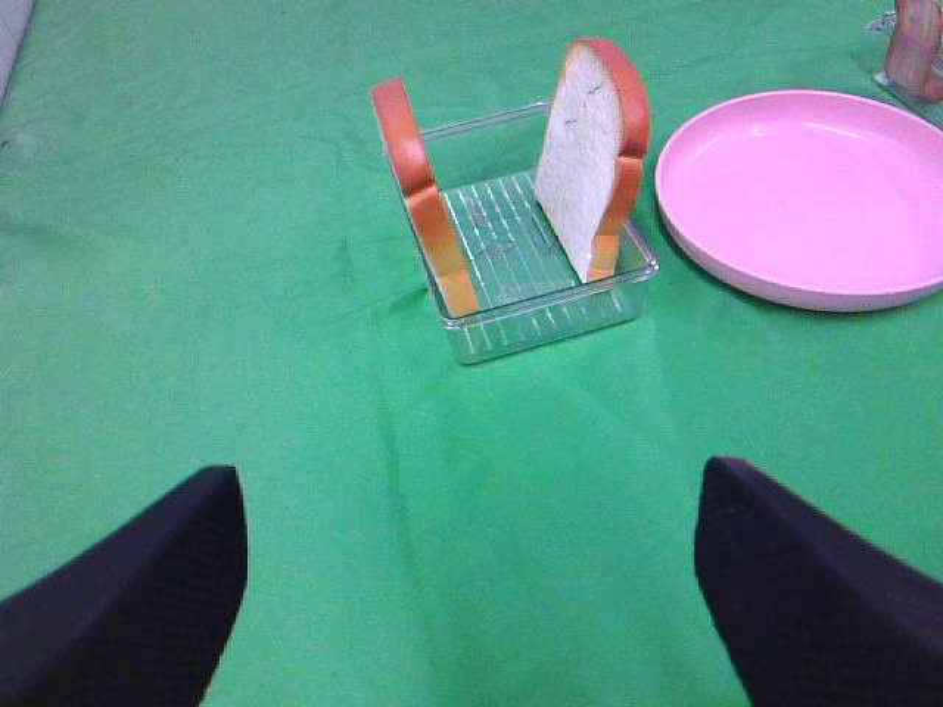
Question: How far is the bread at (587, 184) from the end effector fingertips in millimeters?
Answer: 360

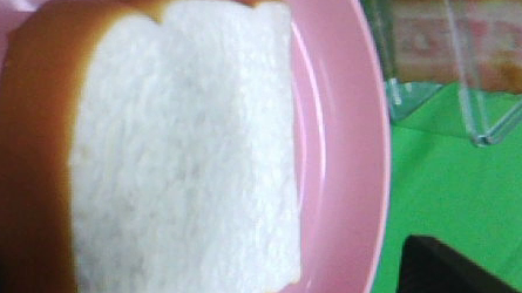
Question: How far is the bacon at (519, 31) from the end effector fingertips in millimeters?
Answer: 171

